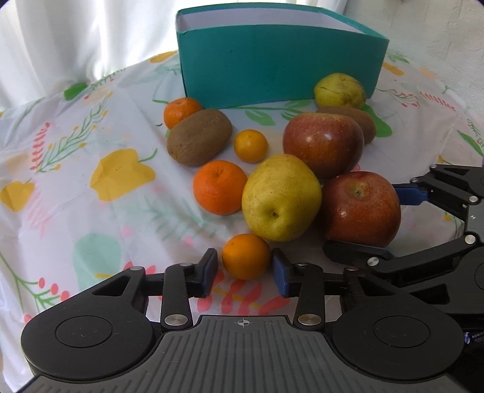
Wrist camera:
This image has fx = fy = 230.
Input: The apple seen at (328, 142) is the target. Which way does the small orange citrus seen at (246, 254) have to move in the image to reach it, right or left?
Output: right
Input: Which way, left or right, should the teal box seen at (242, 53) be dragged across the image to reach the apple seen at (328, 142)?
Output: right
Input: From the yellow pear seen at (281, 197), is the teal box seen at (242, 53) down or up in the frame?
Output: up
